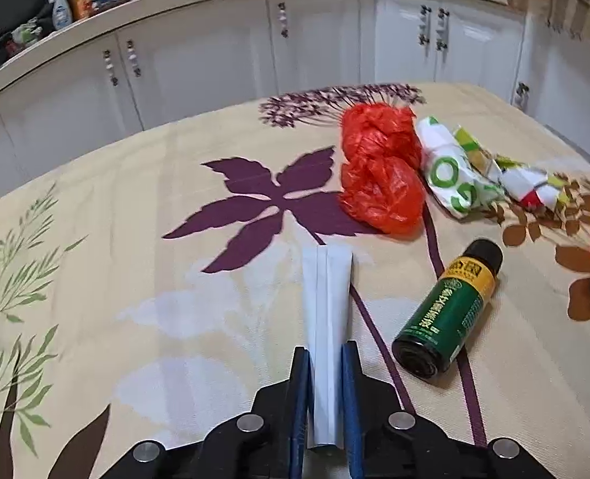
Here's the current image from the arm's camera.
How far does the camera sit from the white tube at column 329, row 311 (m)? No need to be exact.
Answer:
0.13 m.
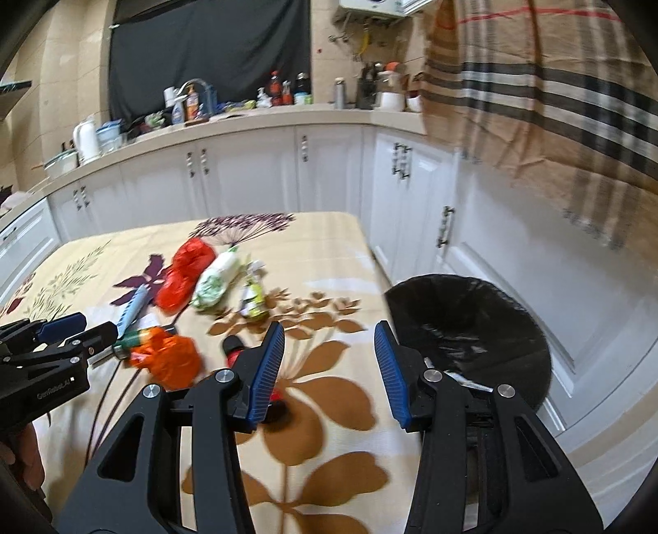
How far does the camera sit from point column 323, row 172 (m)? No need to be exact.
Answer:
1.09 m.
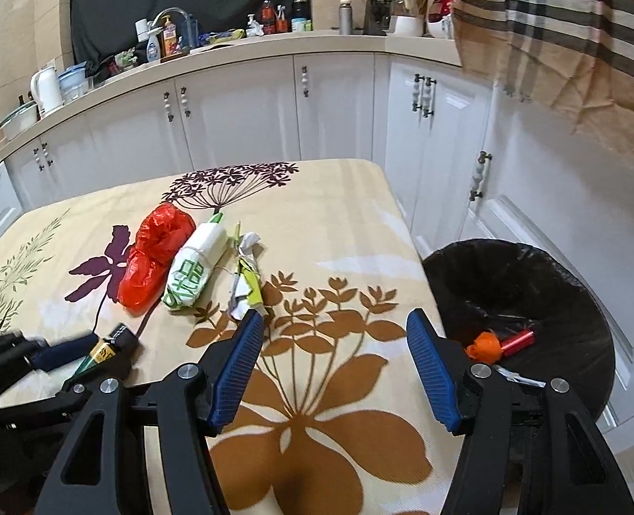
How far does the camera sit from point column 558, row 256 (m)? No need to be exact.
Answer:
0.35 m.
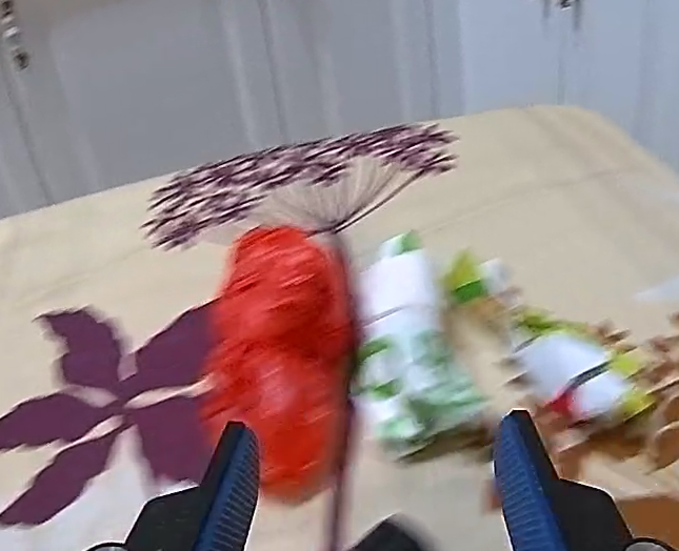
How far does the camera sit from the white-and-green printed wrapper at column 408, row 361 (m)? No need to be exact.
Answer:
0.19 m.
